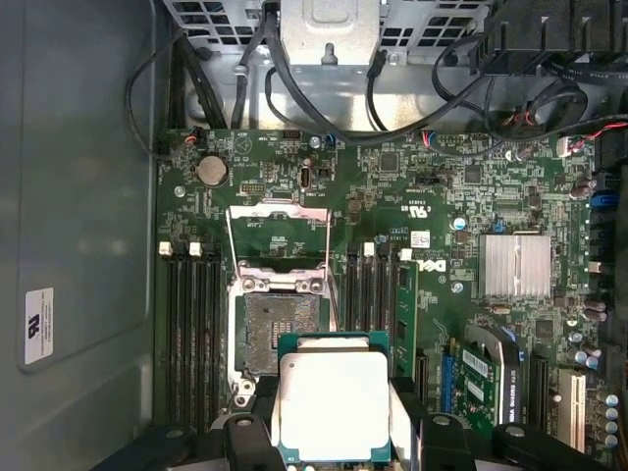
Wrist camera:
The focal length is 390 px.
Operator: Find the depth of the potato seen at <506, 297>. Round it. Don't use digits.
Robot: Not visible.
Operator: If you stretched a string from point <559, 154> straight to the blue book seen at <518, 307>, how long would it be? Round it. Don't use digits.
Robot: No blue book in view.
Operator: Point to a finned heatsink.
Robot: <515, 265>
